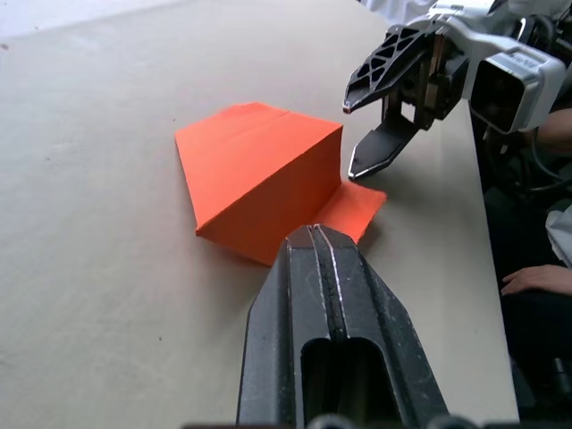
From the viewpoint of this photo, the orange wedge at (258, 183) is 14.6 cm away.
From where the picture was taken, point (173, 250) is about 16.1 cm away.
Going straight from point (449, 197) to the orange wedge at (258, 183) covers 17.2 cm.
Point (541, 76) lies at roughly 18.8 cm from the camera.
From the lens, point (281, 168) is about 15.8 cm away.
